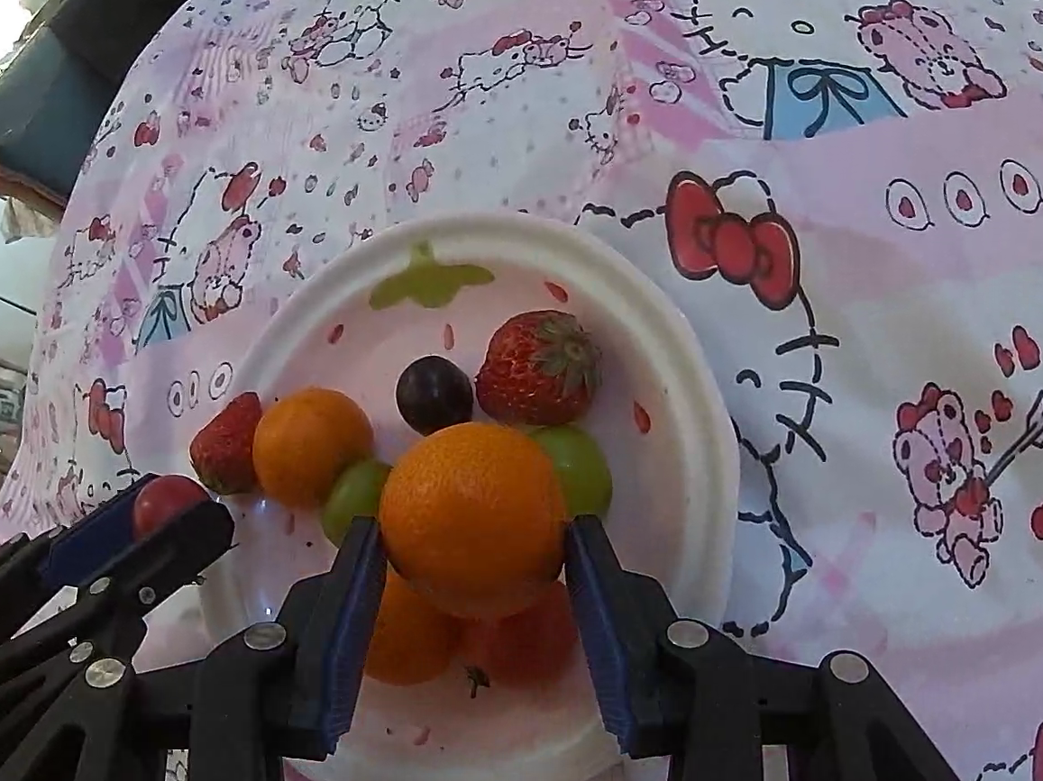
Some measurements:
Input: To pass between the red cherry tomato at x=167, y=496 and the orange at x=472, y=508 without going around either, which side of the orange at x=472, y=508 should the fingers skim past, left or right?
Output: left
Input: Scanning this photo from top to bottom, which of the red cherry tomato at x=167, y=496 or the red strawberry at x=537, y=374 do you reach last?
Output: the red cherry tomato
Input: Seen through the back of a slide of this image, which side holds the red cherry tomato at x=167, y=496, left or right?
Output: right
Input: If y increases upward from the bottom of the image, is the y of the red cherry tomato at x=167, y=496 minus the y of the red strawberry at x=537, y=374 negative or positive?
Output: negative
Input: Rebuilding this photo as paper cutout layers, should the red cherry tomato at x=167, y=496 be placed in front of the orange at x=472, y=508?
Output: no
